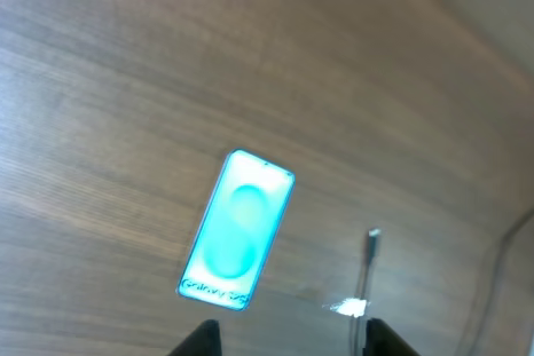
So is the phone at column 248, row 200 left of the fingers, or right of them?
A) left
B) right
A
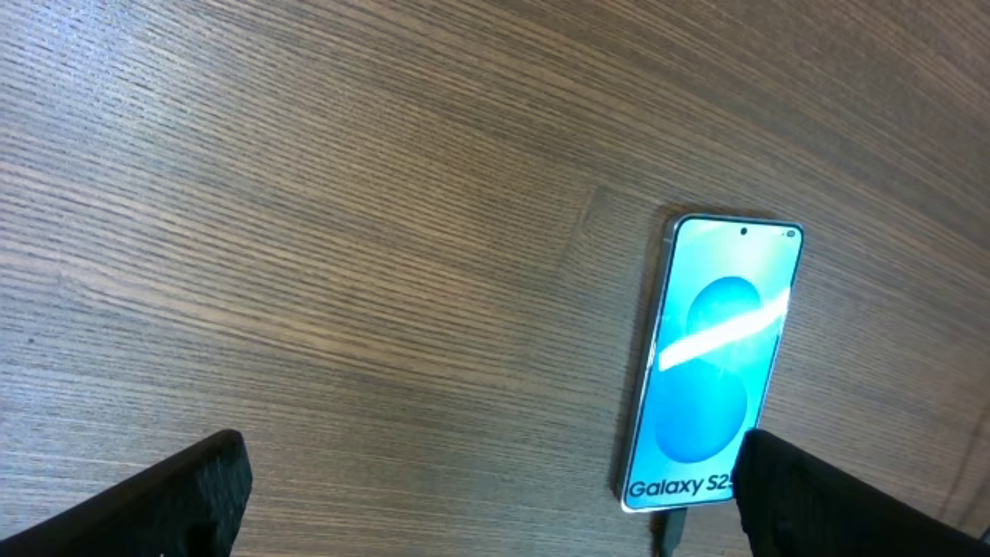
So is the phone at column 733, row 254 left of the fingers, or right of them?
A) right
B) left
A
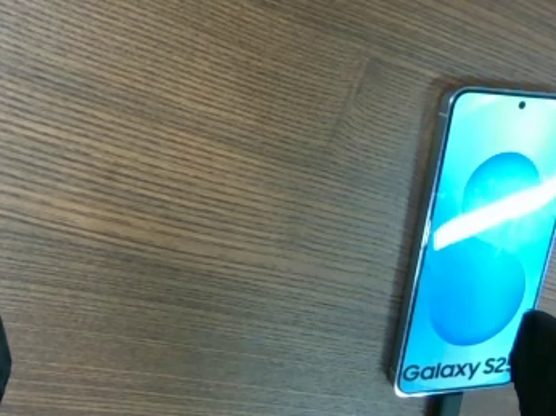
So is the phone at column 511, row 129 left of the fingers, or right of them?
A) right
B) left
A
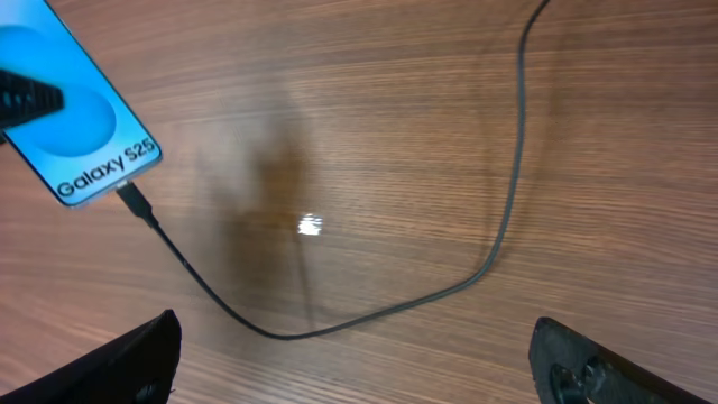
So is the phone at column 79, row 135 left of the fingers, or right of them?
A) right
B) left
B
